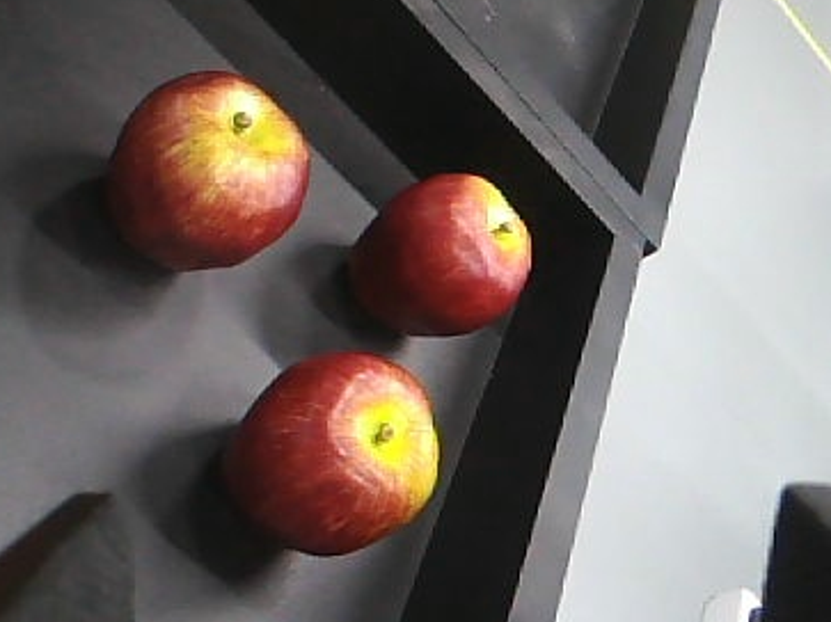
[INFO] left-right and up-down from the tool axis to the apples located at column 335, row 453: Left by 1.6 inches, down by 5.5 inches
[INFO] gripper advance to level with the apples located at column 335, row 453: 10.2 inches
